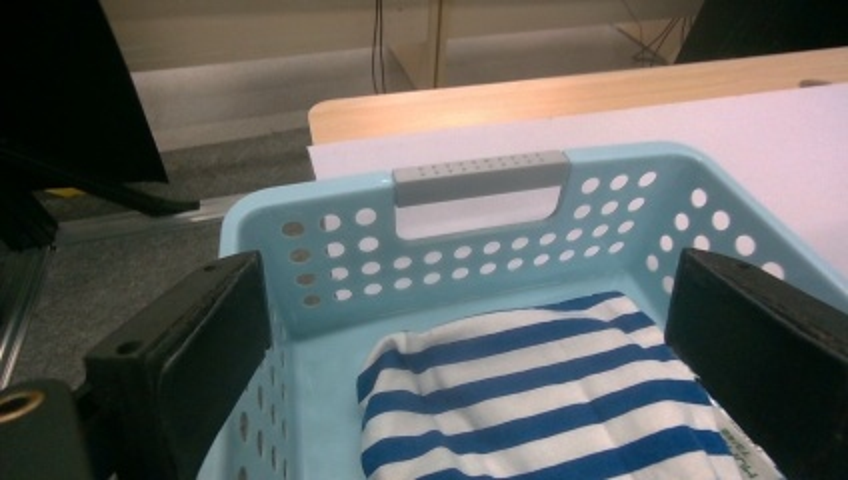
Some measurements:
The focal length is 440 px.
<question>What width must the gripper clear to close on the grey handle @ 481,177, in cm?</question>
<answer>1.6 cm, roughly.</answer>
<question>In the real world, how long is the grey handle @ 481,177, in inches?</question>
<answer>Somewhere around 3.1 in.</answer>
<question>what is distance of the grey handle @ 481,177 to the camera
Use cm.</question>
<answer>It's 18.7 cm away.</answer>
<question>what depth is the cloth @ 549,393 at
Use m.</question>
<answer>About 0.176 m from the camera.</answer>
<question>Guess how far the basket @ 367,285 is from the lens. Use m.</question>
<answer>Close to 0.212 m.</answer>
